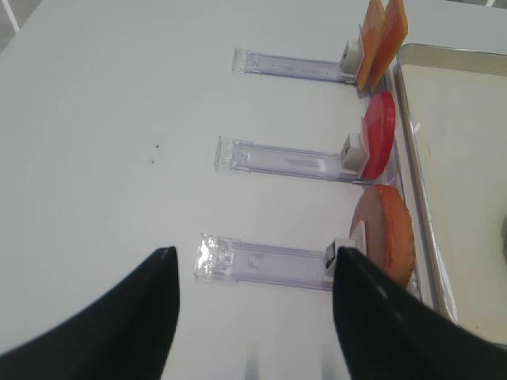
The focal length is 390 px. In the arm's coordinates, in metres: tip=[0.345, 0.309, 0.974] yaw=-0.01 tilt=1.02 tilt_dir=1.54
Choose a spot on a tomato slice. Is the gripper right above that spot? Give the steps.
Tomato slice: pixel (379, 134)
Where the gripper would land: (245, 379)
Gap right in the picture ≈ 0.114 m
Gap up in the picture ≈ 0.182 m
Picture right, in the arm's axes = (cos(yaw), sin(yaw)) = (cos(-0.01), sin(-0.01)) = (1.000, -0.010)
Picture up, in the arm's axes = (-sin(yaw), cos(yaw)) = (0.010, 1.000)
Move = gap right * picture right + gap up * picture up = 0.114 * (1.000, -0.010) + 0.182 * (0.010, 1.000) = (0.116, 0.181) m
New position = tip + move = (0.345, 0.309) + (0.116, 0.181) = (0.461, 0.490) m
Distance to move = sqrt(0.116^2 + 0.181^2) = 0.215 m
Lined up (within 0.02 m)? 0.215 >= 0.02, so no
